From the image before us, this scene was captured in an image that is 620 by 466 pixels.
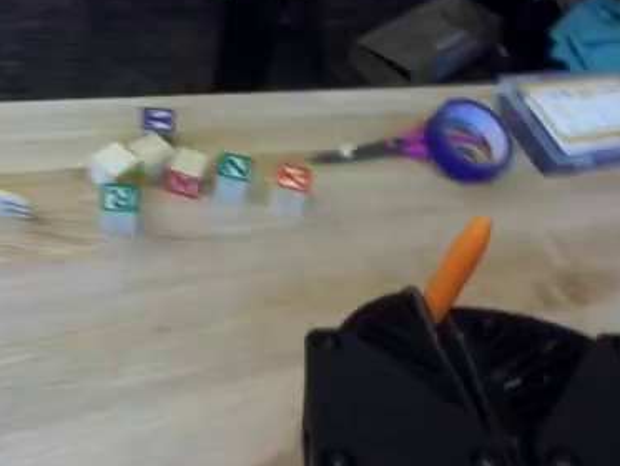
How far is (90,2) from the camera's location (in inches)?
80.51

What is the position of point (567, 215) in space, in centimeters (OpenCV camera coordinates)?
(27.2, -1.8, 64.7)

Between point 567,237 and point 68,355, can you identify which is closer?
point 68,355

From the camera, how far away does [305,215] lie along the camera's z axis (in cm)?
56.8

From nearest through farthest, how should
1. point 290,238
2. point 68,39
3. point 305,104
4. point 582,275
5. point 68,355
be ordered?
point 68,355 → point 290,238 → point 582,275 → point 305,104 → point 68,39

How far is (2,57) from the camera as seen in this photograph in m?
1.827

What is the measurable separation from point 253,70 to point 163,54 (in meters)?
0.434

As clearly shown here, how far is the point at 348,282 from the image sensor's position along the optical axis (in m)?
0.536

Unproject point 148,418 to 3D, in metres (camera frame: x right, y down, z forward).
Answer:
(-0.116, 0.134, 0.430)

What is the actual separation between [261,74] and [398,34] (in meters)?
0.616

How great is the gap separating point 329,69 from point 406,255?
166.4 cm

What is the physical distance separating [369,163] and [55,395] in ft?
1.197

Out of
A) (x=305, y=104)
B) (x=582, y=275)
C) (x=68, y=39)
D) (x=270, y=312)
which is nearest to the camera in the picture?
(x=270, y=312)

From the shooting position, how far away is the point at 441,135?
633 millimetres

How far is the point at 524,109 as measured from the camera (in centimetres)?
69.8

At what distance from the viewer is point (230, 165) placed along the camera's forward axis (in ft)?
1.783

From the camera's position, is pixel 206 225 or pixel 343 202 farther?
pixel 343 202

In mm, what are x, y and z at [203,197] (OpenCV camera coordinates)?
(-97, -32, 552)

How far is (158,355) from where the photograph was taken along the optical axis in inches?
18.05

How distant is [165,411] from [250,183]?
0.751 ft

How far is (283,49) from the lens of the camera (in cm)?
213.1

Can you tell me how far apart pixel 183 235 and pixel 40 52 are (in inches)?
64.08

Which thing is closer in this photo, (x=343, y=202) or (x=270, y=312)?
(x=270, y=312)
